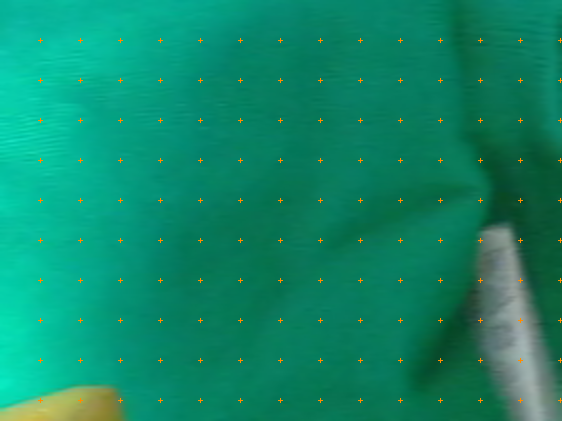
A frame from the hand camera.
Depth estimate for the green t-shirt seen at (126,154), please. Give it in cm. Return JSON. {"estimate_cm": 12.2}
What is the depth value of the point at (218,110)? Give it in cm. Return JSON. {"estimate_cm": 11.9}
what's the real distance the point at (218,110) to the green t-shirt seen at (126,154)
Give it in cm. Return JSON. {"estimate_cm": 1.6}
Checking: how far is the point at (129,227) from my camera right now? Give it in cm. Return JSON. {"estimate_cm": 12.0}
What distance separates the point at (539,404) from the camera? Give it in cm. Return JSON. {"estimate_cm": 10.9}
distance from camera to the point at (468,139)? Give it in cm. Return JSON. {"estimate_cm": 11.1}
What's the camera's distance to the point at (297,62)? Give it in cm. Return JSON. {"estimate_cm": 11.8}
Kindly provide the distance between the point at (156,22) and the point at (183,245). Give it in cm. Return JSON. {"estimate_cm": 3.8}
